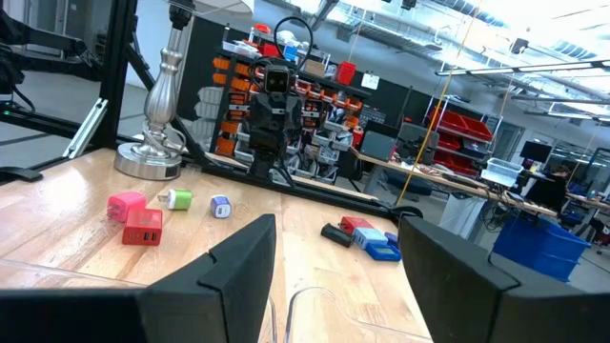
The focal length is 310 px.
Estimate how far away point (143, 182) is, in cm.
56.1
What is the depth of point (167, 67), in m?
0.565
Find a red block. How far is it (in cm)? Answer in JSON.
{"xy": [145, 219], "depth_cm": 39.7}
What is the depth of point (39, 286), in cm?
28.9
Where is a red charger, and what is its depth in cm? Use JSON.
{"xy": [353, 223], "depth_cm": 60.0}
